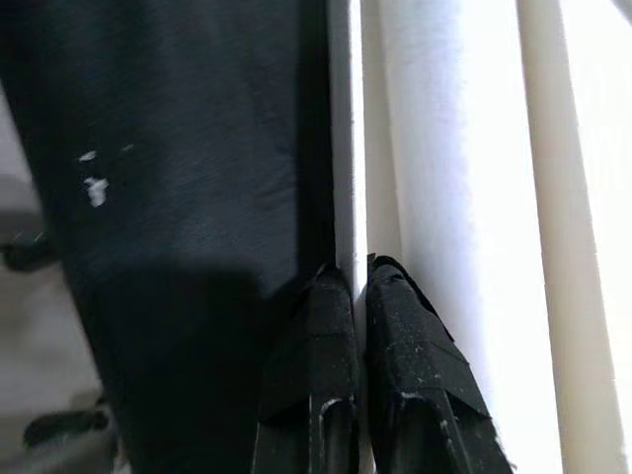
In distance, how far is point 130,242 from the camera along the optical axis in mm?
110

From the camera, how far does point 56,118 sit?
113 mm

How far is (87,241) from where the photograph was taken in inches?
4.30

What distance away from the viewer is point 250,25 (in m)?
0.12

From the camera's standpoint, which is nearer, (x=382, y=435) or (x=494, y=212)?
(x=382, y=435)

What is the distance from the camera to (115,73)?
0.12 metres

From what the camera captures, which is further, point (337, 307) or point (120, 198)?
point (120, 198)

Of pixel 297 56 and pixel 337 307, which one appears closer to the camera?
pixel 337 307

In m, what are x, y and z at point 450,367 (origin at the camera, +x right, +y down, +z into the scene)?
(0.021, 0.022, 0.066)

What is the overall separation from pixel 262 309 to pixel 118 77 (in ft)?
0.26

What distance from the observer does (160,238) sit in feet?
0.36

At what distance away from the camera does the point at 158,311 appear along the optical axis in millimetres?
108

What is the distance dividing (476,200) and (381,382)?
59 millimetres

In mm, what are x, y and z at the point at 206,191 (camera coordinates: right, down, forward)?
(-32, -12, 115)

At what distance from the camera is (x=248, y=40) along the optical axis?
123 millimetres

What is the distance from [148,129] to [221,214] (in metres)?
0.03

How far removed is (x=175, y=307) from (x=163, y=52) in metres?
0.07

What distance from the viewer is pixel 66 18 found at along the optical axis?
11.8 cm

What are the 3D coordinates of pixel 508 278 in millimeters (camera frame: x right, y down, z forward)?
(47, 11, 102)

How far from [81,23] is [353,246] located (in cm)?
10.4
